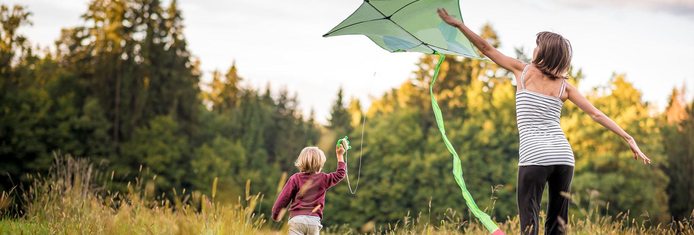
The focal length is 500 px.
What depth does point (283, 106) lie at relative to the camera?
43.1 m

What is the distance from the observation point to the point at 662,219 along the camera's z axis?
24000mm

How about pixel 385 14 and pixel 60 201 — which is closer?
pixel 385 14

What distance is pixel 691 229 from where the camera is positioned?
174 inches

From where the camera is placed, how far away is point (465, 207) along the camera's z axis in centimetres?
2708

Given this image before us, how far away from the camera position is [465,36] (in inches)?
135

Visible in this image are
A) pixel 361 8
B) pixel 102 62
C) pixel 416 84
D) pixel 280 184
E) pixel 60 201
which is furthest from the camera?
pixel 416 84

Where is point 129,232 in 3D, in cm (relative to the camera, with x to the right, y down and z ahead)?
(-146, 77, 336)

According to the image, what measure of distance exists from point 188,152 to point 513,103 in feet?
63.3

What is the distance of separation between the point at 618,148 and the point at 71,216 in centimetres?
2657

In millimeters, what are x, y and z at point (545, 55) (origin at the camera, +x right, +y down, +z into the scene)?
(1268, -398, 3203)

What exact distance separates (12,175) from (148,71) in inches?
340

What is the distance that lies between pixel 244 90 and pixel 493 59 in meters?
40.3

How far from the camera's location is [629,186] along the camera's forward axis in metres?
24.8

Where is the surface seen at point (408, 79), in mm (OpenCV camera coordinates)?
(4224, -2629, 34594)

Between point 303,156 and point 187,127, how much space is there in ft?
94.5

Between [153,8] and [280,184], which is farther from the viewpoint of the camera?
[153,8]

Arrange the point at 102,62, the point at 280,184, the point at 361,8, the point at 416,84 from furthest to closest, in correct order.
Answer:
the point at 416,84, the point at 102,62, the point at 361,8, the point at 280,184

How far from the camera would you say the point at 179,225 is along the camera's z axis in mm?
2537

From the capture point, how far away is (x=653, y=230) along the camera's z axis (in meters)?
4.87

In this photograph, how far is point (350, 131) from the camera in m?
37.7

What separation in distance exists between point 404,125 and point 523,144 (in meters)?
27.8

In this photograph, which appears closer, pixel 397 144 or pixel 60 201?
pixel 60 201
